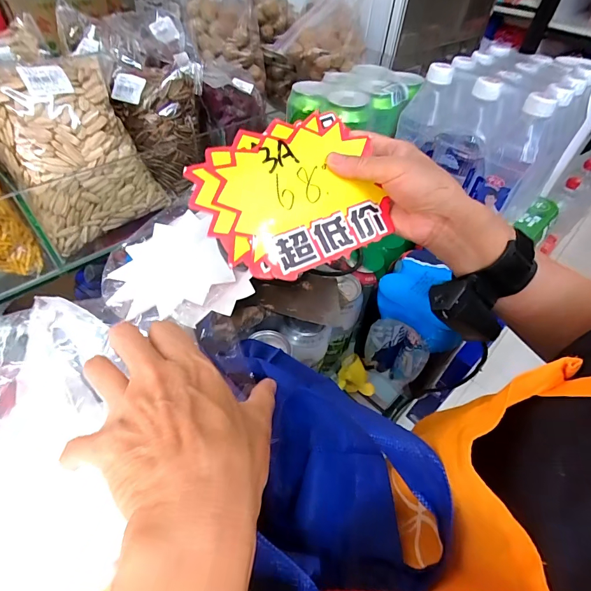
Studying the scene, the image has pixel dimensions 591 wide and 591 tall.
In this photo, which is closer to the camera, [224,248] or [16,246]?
[224,248]

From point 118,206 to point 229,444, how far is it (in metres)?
0.35

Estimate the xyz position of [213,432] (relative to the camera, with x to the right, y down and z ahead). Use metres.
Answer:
(-0.041, 0.068, 0.179)

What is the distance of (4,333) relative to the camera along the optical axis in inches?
9.68

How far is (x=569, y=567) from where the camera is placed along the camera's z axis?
14.5cm

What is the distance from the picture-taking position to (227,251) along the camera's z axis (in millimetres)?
293

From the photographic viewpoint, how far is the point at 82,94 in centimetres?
36.3

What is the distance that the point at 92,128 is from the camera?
0.37 m

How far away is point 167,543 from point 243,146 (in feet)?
0.93

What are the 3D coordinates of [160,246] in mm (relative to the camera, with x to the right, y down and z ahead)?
(-143, -52, 382)

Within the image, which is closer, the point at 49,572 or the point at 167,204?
the point at 49,572

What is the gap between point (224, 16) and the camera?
0.58 meters

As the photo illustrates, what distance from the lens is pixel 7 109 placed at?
1.076 feet

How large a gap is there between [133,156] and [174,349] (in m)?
0.29

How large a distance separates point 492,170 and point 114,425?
46.3cm

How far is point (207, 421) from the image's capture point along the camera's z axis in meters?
0.18

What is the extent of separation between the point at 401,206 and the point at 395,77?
31.6cm

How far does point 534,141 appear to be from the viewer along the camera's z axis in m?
0.40

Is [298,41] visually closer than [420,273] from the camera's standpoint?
No

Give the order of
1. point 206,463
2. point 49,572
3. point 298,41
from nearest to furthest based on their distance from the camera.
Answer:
point 206,463 → point 49,572 → point 298,41

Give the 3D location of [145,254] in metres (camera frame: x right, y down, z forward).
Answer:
(-0.156, -0.043, 0.375)

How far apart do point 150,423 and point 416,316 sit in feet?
1.13

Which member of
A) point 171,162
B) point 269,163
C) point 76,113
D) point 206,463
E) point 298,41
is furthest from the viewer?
point 298,41
